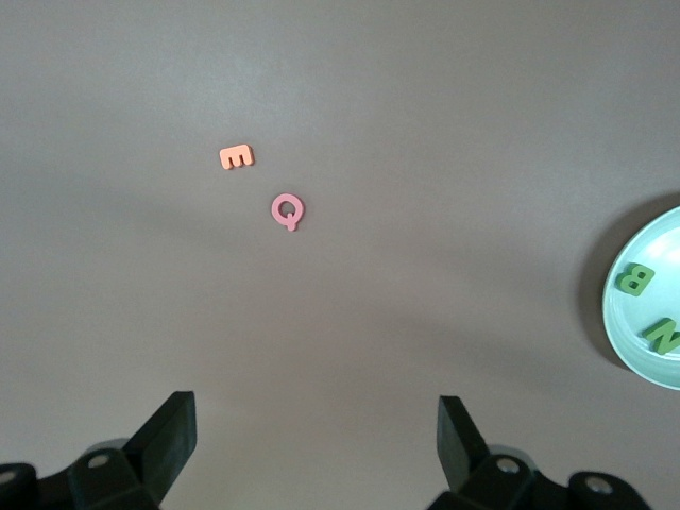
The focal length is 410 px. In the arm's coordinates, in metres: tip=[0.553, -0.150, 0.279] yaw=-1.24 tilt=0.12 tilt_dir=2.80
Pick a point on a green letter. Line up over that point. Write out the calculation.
Green letter: at (639, 275)
Going straight down, the gripper lands at: (354, 268)
Error right in the image ≈ 0.289 m
Error up in the image ≈ -0.007 m
Image right, in the arm's axes = (cos(yaw), sin(yaw)) = (cos(-1.24), sin(-1.24)) = (0.325, -0.946)
Image up, in the arm's axes = (-sin(yaw), cos(yaw)) = (0.946, 0.325)
Move = error right * image right + error up * image up = 0.289 * (0.325, -0.946) + (-0.007) * (0.946, 0.325) = (0.087, -0.276) m
Goal = tip + move = (0.553, -0.150) + (0.087, -0.276) = (0.640, -0.426) m
Distance to move = sqrt(0.087^2 + (-0.276)^2) = 0.289 m
Lined up before the move (within 0.02 m)? 0.289 >= 0.02, so no
